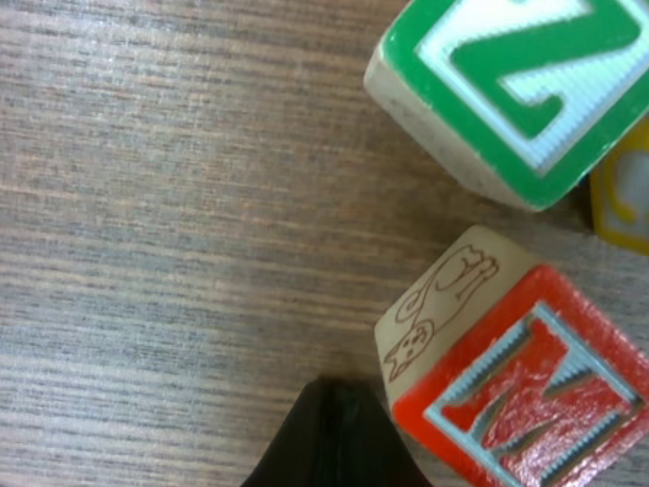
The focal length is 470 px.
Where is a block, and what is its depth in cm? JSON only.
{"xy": [526, 393], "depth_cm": 6.7}
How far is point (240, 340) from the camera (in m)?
0.095
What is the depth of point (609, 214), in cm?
8.3
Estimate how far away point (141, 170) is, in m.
0.088
